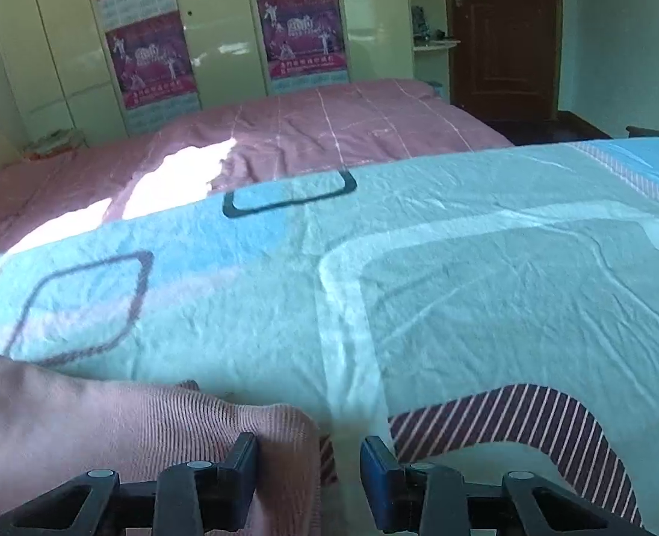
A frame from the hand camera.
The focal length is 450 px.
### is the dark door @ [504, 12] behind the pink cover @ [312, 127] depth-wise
yes

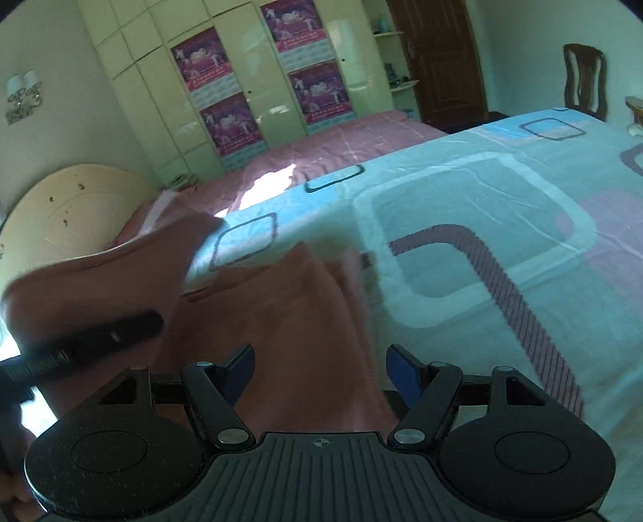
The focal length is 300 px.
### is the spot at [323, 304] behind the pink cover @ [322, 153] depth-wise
no

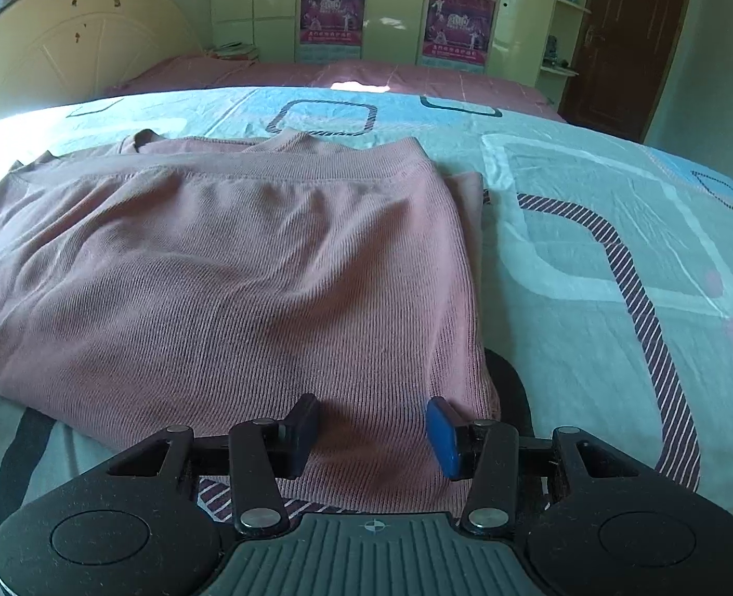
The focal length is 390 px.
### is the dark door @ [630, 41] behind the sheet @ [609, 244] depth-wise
yes

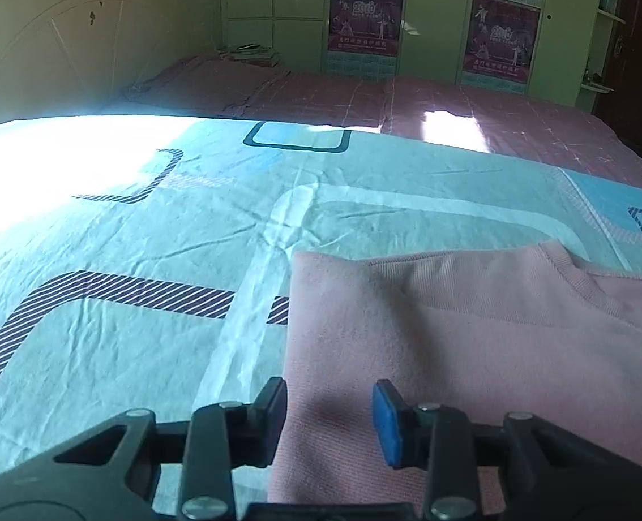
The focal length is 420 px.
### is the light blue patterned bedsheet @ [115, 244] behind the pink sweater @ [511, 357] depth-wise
yes

